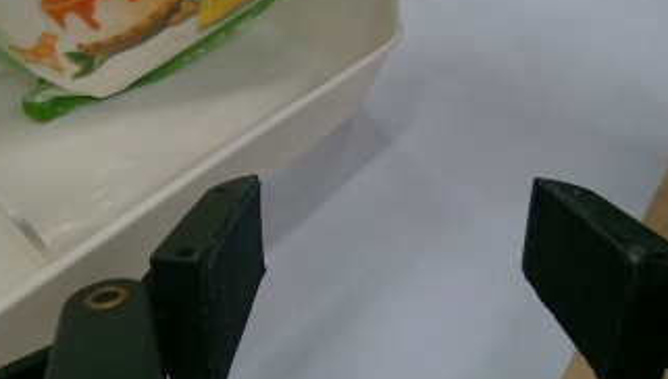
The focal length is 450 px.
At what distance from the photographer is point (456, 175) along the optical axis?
226 millimetres

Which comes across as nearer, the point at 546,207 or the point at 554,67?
the point at 546,207

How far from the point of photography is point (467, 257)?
200mm

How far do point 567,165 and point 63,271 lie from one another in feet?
0.795

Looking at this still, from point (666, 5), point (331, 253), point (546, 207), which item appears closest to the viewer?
point (546, 207)

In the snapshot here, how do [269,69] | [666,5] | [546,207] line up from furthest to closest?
[666,5], [269,69], [546,207]

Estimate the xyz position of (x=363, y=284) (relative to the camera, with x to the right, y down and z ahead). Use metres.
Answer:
(0.012, 0.038, 0.182)

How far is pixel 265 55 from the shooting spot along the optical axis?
0.243 m

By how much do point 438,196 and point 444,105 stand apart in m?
0.065

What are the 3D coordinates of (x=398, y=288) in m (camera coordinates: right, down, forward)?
(0.027, 0.041, 0.184)

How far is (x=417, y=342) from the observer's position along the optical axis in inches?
6.80

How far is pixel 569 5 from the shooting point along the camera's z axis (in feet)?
1.161

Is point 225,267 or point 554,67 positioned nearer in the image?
point 225,267

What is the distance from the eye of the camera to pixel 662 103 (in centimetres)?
30.7

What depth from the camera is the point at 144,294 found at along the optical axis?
7.2 centimetres

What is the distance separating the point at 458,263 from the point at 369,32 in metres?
0.114

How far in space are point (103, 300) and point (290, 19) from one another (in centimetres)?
20.1

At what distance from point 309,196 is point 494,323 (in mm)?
95

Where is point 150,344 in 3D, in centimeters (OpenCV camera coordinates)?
(-2.5, 2.1, 6.1)

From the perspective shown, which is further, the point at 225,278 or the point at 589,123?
the point at 589,123

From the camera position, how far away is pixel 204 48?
233 millimetres

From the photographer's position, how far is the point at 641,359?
2.91 inches

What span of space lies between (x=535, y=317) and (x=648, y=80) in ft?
0.762
